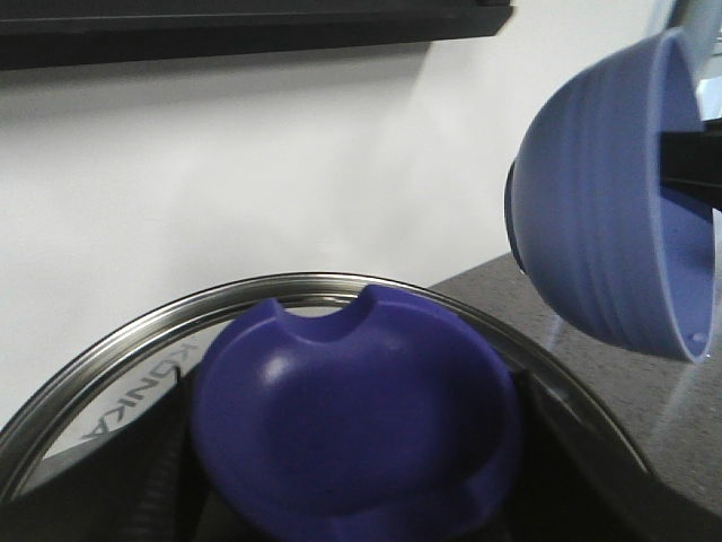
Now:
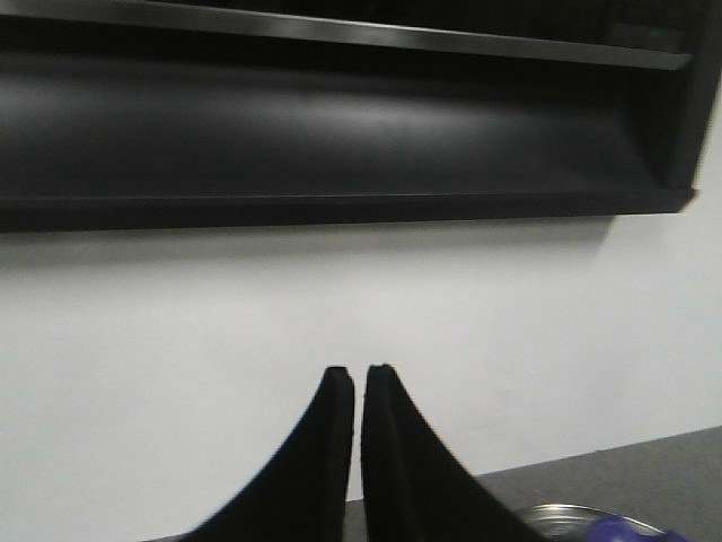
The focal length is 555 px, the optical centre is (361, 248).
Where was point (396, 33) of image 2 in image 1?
out of view
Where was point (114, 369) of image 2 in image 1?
out of view
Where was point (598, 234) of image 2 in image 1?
[414, 69]
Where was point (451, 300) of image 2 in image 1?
[260, 159]
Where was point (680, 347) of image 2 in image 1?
[490, 182]
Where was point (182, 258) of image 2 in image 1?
out of view
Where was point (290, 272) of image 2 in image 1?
[25, 141]
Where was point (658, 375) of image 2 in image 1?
[471, 213]
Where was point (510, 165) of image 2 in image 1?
out of view
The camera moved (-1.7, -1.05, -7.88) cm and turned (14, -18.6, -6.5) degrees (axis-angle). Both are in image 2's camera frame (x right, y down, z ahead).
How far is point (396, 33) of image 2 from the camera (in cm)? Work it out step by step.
Match in image 1: out of view, so can't triangulate
Estimated depth ≈ 35.3 cm
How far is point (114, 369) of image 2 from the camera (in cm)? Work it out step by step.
Match in image 1: out of view, so can't triangulate
Estimated depth ≈ 42.0 cm
